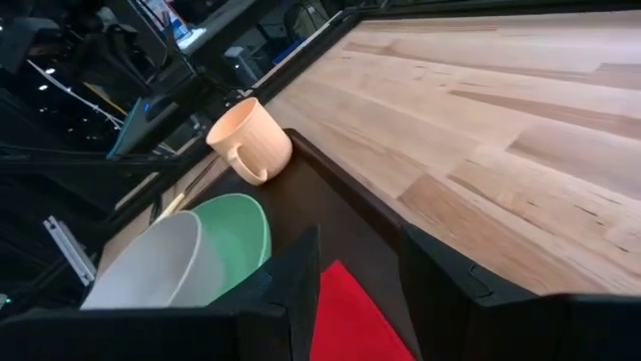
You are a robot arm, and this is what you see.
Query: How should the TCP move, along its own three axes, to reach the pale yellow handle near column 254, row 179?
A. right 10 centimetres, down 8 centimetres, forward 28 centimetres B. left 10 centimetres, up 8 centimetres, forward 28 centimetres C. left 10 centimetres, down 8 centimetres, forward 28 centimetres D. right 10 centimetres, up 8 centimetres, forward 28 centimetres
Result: C
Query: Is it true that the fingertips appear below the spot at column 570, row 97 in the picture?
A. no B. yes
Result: B
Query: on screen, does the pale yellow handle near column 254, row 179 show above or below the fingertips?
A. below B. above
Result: B
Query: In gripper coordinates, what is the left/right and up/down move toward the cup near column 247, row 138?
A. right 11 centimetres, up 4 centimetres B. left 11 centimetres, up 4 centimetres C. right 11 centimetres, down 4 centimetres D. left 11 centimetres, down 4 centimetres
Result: D
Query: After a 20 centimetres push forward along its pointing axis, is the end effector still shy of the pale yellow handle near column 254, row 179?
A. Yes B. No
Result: A
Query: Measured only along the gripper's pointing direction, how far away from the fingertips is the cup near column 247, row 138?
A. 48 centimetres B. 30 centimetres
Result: B
